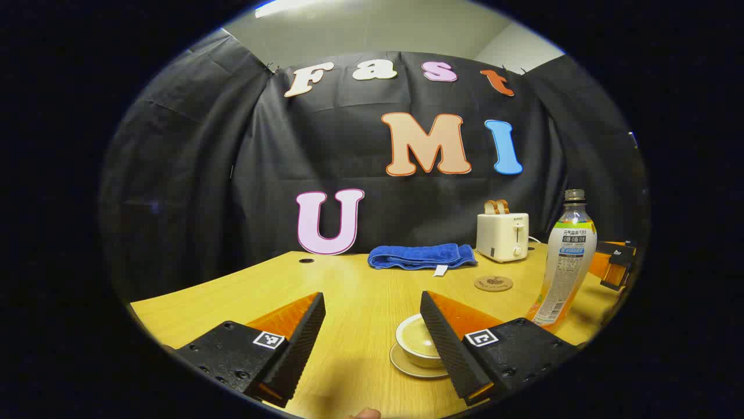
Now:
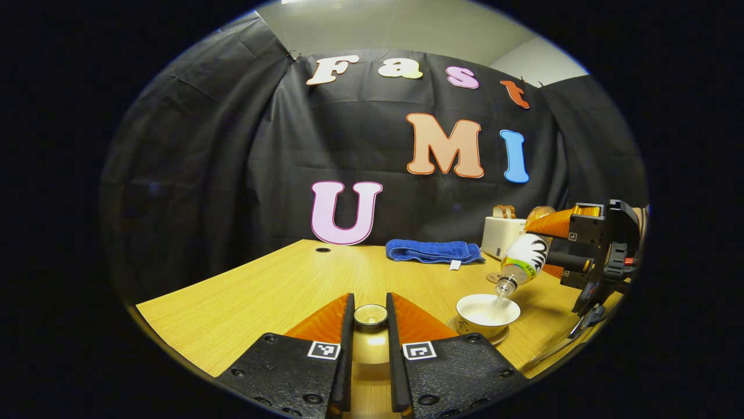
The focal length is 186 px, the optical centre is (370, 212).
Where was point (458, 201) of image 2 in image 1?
[447, 200]
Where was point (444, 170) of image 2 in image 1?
[426, 169]
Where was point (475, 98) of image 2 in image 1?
[454, 90]
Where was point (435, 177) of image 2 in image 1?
[418, 178]
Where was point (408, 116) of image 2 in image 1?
[383, 117]
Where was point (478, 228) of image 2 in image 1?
[472, 227]
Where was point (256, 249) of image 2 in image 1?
[248, 262]
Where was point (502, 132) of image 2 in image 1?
[487, 123]
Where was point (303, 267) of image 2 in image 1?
[283, 276]
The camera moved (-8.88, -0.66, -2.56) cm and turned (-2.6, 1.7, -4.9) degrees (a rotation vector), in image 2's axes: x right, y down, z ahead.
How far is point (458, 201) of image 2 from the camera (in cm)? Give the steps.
Same point in image 1: (447, 200)
Lens distortion: too large to triangulate
Estimated depth ≈ 73.4 cm
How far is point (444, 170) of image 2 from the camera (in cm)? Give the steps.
Same point in image 1: (426, 169)
Lens distortion: too large to triangulate
Estimated depth ≈ 72.9 cm
